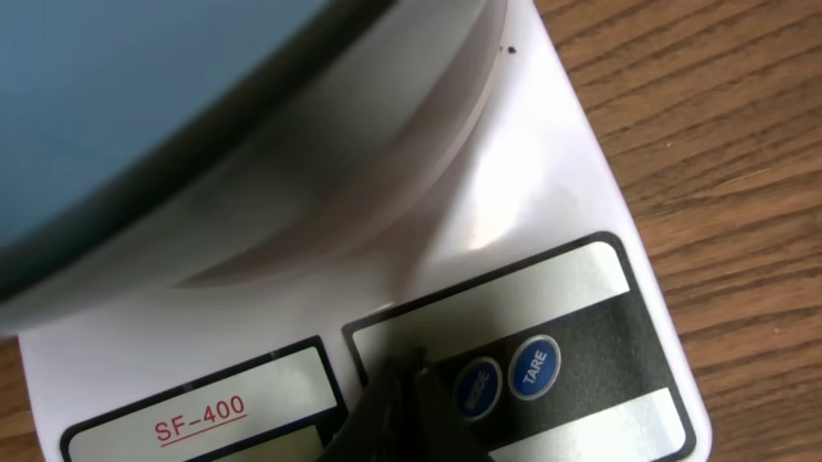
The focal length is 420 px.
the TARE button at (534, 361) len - 1.5cm
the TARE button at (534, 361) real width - 1.1cm
